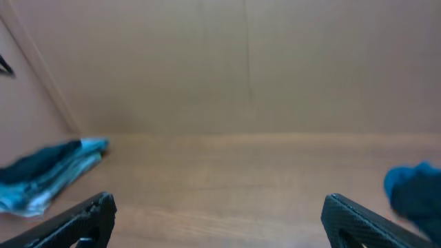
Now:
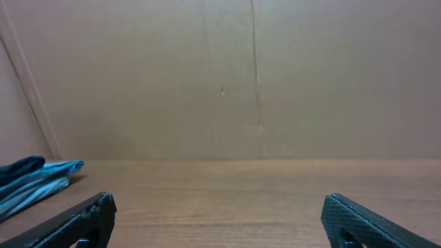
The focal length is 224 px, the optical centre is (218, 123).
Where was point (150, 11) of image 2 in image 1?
[154, 11]
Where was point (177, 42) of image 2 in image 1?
[180, 39]
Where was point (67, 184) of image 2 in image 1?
[100, 158]
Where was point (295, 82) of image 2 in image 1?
[279, 74]
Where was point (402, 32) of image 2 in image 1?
[362, 38]
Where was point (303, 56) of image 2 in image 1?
[286, 53]
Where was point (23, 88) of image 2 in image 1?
[37, 75]
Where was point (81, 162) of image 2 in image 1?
[107, 141]
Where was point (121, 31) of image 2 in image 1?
[128, 27]
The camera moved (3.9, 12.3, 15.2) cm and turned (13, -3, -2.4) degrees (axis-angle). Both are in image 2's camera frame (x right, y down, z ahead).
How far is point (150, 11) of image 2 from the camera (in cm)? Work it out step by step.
Match in image 1: (154, 11)
Lens distortion: small
Corrected for the turn = (154, 11) rotated by (-13, 3, 2.4) degrees = (174, 68)
Disparity in y = 68 - 11 = 57 px
Pixels from centre = 68 - 123 = -55 px
Depth = (focal length · move down - pixels from centre · move ahead) / disparity = (224 · 12.3 - (-55) · 15.2) / 57 = (2755.2 - (-836)) / 57 = 3591.2 / 57 = 63.0 cm
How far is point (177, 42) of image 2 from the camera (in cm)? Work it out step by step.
Match in image 1: (180, 39)
Lens distortion: small
Corrected for the turn = (180, 39) rotated by (-13, 3, 2.4) degrees = (196, 92)
Disparity in y = 92 - 42 = 50 px
Pixels from centre = 92 - 123 = -31 px
Depth = (focal length · move down - pixels from centre · move ahead) / disparity = (224 · 12.3 - (-31) · 15.2) / 50 = (2755.2 - (-471.2)) / 50 = 3226.4 / 50 = 64.5 cm
